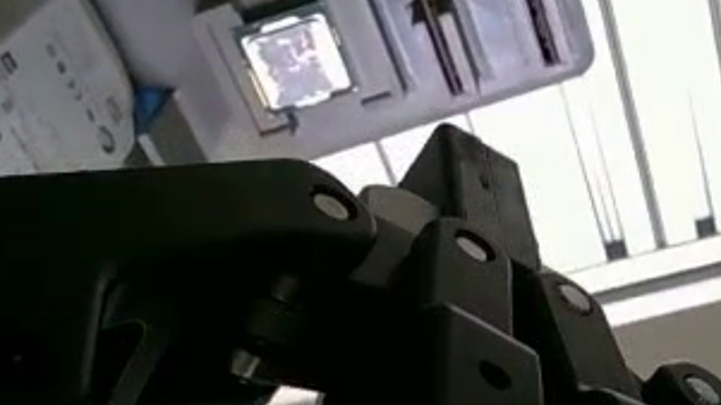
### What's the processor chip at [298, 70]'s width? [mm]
35 mm.

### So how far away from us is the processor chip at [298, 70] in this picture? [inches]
13.9 in.

